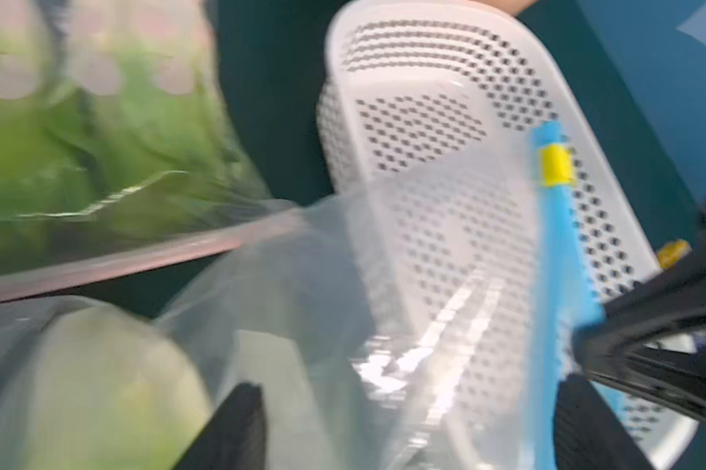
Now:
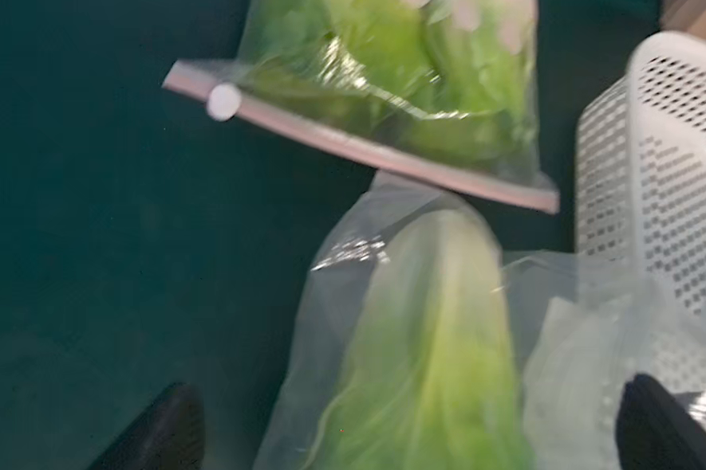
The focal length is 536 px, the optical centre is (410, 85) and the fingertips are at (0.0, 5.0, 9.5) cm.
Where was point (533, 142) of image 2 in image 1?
[248, 172]
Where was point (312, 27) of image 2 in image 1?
out of view
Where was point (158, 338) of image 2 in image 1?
out of view
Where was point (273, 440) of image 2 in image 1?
out of view
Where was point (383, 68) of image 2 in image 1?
out of view
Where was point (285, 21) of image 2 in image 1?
out of view
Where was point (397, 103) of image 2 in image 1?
[40, 217]
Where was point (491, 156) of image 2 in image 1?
[212, 205]
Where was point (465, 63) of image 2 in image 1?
[121, 129]
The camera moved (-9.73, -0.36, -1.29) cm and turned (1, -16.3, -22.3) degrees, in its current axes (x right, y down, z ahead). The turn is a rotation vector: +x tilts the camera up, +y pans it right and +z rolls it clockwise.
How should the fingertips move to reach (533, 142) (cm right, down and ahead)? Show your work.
Match in image 1: (248, 172)
Lens distortion: small
With the camera's turn undone = (248, 172) rotated by (-1, 16.3, 22.3) degrees = (380, 141)
Parallax in x = 380 - 533 = -153 px
Pixels from centre = 380 - 410 = -30 px
Depth = (focal length · move right - pixels from centre · move ahead) / parallax = (536 · (-9.73) - (-30) · (-1.29)) / (-153) = (-5215.28 - 38.7) / (-153) = -5253.98 / (-153) = 34.3 cm
Right of the camera ≈ 7.9 cm
Down from the camera ≈ 3.5 cm
Offset = (right, down, depth) - fingertips = (7.9, 3.5, 34.3) - (0.0, 5.0, 9.5) = (7.9, -1.5, 24.8) cm
Is that point where the fingertips would close? no
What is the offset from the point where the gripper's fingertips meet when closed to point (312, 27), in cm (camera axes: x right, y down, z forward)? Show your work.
Match in image 1: out of view, so can't triangulate
Depth ≈ 27.4 cm
Right of the camera ≈ -5.0 cm
Down from the camera ≈ -2.8 cm
Offset = (right, down, depth) - fingertips = (-5.0, -2.8, 27.4) - (0.0, 5.0, 9.5) = (-5.0, -7.8, 17.9) cm
Is that point where the fingertips would close? no
